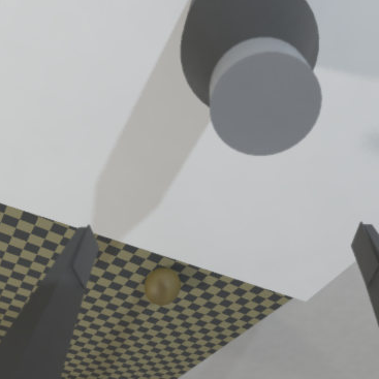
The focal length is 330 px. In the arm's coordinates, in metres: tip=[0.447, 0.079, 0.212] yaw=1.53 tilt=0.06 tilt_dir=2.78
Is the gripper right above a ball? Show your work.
Ball: at (162, 286)
Going straight down, the gripper lands at: (217, 83)
Error right in the image ~ -0.062 m
Error up in the image ~ -0.206 m
Image right, in the arm's axes = (cos(yaw), sin(yaw)) = (cos(1.53), sin(1.53)) = (0.041, 0.999)
Image up, in the arm's axes = (-sin(yaw), cos(yaw)) = (-0.999, 0.041)
Move = error right * image right + error up * image up = -0.062 * (0.041, 0.999) + (-0.206) * (-0.999, 0.041) = (0.203, -0.070) m
Target = tip + move = (0.447, 0.079) + (0.203, -0.070) = (0.650, 0.009) m
Length of the move = sqrt(0.203**2 + (-0.070)**2) = 0.215 m
Lined up (within 0.02 m)? 0.215 >= 0.02, so no
